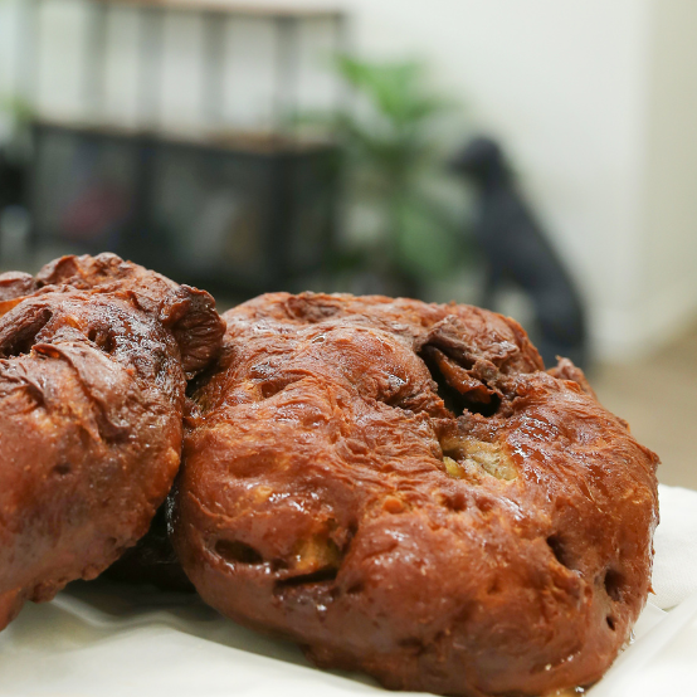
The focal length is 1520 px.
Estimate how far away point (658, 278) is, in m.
3.685
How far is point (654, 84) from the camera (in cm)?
338.2
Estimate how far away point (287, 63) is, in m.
3.897
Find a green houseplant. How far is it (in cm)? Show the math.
Location: (395, 179)
Endpoints: (380, 63), (410, 295)
Apparent size = sqrt((410 - 380)^2 + (295 - 63)^2) = 234 px
Actual size: about 56.7 cm
Distance = focal length * actual size / apparent size = 1520 * 56.7 / 234 = 368.3 cm
